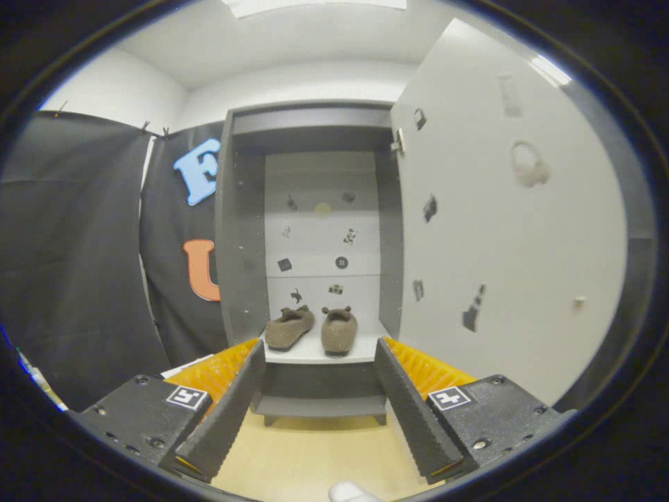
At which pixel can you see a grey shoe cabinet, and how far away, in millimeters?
(240, 231), 485 millimeters

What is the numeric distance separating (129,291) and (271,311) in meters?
0.74

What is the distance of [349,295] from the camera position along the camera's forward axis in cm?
69.5

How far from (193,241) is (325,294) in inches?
27.12

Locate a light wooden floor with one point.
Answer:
[311, 452]

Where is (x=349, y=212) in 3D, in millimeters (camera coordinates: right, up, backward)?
(48, 138, -701)

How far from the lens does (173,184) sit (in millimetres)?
907

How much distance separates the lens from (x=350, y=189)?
70.2 cm

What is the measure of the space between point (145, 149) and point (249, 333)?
4.159 feet

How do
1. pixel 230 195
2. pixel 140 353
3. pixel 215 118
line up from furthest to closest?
1. pixel 215 118
2. pixel 140 353
3. pixel 230 195

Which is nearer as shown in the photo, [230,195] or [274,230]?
[230,195]

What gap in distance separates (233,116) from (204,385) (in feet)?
1.91

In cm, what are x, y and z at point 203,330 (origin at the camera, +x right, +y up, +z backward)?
(-60.1, -42.0, -86.7)

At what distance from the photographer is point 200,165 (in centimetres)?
91.3

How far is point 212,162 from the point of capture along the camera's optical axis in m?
0.92

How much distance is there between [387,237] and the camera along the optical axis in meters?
0.61

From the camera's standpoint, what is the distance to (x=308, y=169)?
27.39 inches

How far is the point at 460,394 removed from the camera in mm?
67

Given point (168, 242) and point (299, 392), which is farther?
point (168, 242)
